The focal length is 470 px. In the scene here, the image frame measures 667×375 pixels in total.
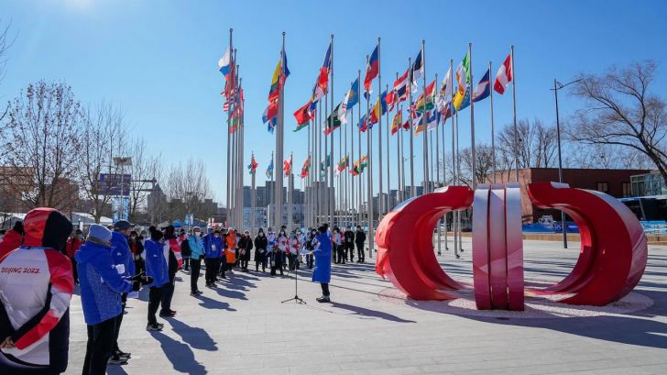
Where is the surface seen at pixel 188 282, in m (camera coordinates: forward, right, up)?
(16.00, -5.00, -3.28)

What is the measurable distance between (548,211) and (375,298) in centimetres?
5171

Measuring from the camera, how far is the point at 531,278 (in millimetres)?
15656

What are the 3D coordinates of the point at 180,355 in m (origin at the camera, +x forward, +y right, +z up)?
(6.69, -2.19, -2.41)

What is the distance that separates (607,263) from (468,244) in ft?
102

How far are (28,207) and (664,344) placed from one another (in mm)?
20225

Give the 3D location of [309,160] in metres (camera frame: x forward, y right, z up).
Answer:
(36.28, -1.89, 2.07)

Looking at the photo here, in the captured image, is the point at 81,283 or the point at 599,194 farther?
the point at 599,194

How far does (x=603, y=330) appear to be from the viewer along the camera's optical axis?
7977 millimetres

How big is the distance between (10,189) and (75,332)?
13603 millimetres

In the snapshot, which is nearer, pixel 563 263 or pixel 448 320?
pixel 448 320

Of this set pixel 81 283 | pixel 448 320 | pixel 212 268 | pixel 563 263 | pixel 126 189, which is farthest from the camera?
pixel 126 189

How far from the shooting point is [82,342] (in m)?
7.55

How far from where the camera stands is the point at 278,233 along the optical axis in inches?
781

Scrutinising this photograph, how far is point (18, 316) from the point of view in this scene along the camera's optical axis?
3730 mm

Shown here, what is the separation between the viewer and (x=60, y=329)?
388cm

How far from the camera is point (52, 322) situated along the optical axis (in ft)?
12.3

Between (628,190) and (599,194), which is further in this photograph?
(628,190)

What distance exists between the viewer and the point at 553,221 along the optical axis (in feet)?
175

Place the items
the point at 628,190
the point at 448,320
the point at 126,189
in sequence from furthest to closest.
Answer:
the point at 628,190 → the point at 126,189 → the point at 448,320

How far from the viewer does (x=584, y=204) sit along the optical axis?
1045 centimetres

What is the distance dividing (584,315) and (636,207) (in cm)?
4596

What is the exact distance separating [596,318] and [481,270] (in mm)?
2282
